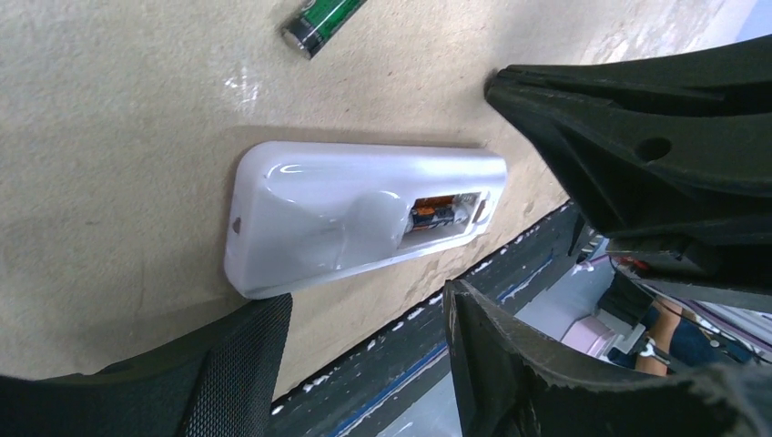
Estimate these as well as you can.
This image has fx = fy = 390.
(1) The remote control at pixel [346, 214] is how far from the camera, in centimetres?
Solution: 12.3 centimetres
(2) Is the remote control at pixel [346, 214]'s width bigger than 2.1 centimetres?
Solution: Yes
